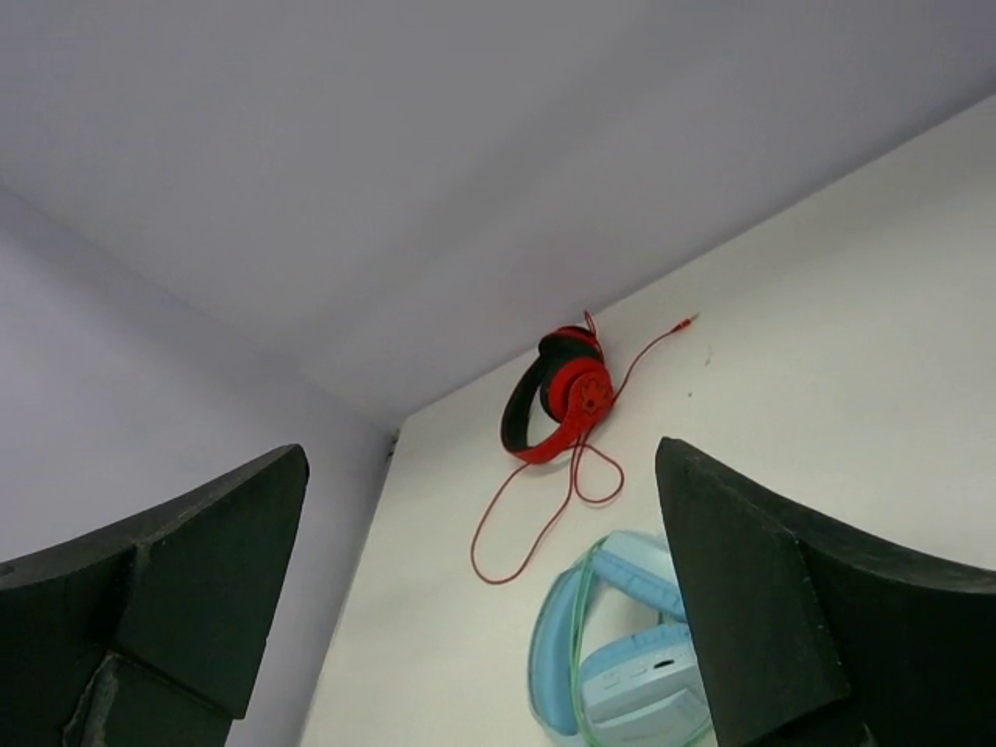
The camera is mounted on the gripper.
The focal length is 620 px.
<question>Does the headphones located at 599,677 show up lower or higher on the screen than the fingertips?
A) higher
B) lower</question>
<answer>B)</answer>
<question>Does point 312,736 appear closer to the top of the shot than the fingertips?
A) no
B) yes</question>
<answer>A)</answer>
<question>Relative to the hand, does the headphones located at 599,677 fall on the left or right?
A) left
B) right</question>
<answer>B)</answer>
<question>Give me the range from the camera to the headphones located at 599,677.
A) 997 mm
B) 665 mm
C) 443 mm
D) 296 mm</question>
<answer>C)</answer>
